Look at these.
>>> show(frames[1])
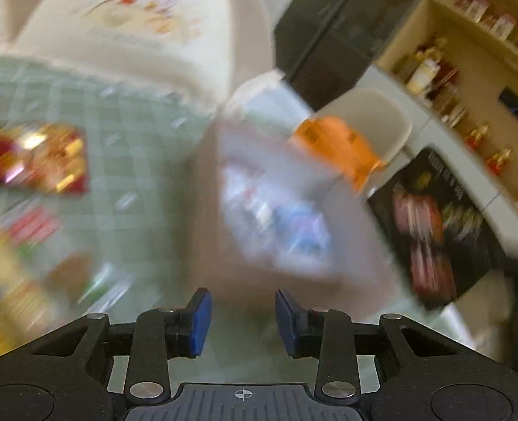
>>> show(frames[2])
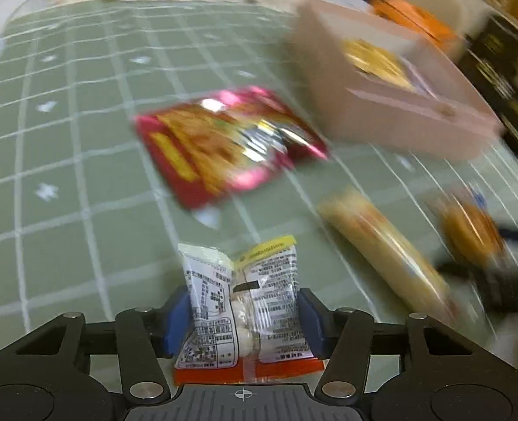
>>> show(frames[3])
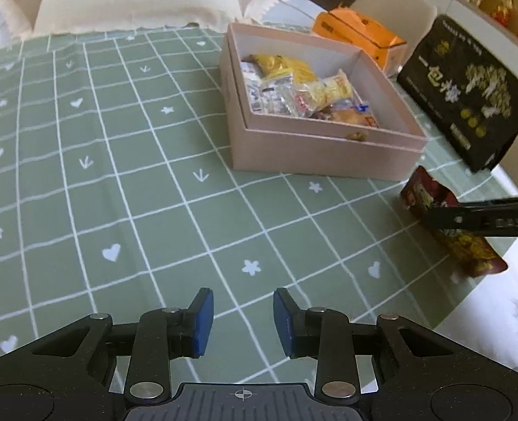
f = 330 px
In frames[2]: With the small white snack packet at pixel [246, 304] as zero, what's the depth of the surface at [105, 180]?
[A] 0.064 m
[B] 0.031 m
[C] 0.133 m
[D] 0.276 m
A
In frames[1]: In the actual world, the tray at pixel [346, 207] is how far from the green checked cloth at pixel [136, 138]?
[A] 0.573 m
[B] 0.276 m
B
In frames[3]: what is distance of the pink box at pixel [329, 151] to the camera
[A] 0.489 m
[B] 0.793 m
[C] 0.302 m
C
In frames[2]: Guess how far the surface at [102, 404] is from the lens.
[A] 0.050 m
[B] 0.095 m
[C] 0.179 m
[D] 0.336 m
A
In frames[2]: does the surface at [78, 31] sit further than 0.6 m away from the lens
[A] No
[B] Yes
A
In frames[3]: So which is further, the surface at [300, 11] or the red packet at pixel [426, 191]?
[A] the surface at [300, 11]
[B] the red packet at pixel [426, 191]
A
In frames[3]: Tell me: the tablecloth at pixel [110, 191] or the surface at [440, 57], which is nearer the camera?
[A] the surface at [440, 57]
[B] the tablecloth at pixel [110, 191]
B
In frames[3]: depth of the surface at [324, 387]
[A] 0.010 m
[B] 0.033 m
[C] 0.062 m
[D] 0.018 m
C
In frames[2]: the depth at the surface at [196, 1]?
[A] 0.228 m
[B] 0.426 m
B
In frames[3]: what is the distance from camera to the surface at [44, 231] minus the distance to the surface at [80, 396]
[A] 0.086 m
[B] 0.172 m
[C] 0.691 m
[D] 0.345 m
B
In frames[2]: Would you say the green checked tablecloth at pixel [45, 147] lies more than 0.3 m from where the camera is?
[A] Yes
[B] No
B
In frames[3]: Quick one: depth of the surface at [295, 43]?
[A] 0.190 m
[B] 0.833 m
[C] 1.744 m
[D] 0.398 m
D
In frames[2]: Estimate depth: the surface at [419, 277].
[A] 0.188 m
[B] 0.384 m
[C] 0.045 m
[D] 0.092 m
A
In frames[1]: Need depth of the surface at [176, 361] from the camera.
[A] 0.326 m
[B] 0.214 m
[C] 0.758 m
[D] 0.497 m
B
